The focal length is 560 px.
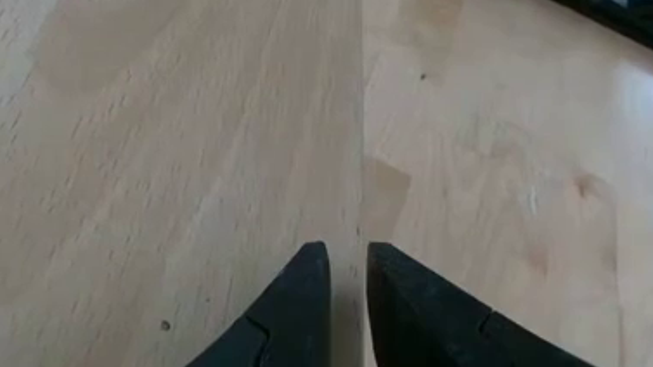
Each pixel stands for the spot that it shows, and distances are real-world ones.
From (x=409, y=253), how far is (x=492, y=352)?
0.246 m

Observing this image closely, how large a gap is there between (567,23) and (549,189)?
20.4 centimetres

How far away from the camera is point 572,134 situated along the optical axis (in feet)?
1.366

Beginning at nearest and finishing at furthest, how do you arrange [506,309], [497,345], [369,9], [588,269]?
1. [497,345]
2. [506,309]
3. [588,269]
4. [369,9]

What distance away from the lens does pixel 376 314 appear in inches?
3.83

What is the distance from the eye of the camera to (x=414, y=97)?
38.0 cm

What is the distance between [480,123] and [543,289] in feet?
0.390

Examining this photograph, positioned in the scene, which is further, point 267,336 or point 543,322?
point 543,322

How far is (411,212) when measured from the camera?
326 millimetres

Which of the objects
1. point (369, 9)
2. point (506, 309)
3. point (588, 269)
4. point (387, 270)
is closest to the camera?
point (387, 270)

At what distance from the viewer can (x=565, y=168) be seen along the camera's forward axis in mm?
392

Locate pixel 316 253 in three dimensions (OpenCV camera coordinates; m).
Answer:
(-0.002, 0.012, 0.101)

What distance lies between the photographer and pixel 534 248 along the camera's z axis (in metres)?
0.342

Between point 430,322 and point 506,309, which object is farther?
point 506,309

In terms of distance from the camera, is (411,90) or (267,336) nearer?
(267,336)

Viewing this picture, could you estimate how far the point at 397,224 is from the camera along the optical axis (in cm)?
31.8

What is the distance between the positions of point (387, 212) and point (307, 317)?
248mm

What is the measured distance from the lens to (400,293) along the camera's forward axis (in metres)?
0.084

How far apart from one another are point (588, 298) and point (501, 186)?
0.081 meters

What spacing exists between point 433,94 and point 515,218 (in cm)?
10.0

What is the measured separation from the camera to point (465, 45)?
0.432 metres

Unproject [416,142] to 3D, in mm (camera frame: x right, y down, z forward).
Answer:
(56, -26, 357)

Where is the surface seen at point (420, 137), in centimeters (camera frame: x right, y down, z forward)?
(5.9, -2.9, 36.0)
